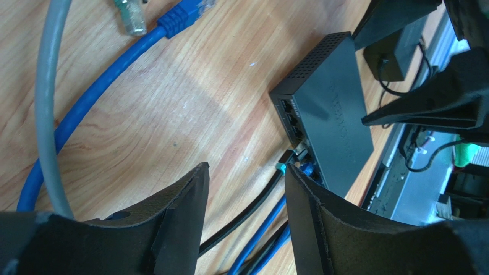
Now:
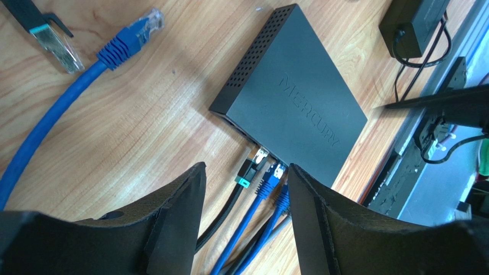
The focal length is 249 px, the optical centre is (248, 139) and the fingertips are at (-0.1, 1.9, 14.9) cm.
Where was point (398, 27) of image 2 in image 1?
[381, 56]
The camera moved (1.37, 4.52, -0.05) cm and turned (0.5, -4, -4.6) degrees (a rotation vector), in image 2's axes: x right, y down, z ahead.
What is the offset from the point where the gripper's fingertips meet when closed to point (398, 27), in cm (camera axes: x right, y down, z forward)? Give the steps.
Same point in image 1: (381, 56)
Lens distortion: small
With the camera's turn undone = (381, 56) rotated by (-0.5, 4, 4.6) degrees = (410, 67)
Parallax in y = 67 - 27 = 40 px
Pixels from centre = 67 - 139 = -72 px
Depth = (focal length * move down - pixels from centre * move ahead) / parallax = (249 * 4.52 - (-72) * (-0.05)) / 40 = (1125.48 - 3.6) / 40 = 1121.88 / 40 = 28.0 cm
Right of the camera ≈ 17.2 cm
Down from the camera ≈ -12.8 cm
Offset = (right, down, depth) - fingertips = (17.2, -12.8, 28.0) - (-0.1, 1.9, 14.9) = (17.3, -14.7, 13.1) cm
Would closing now pinch that exact spot? no
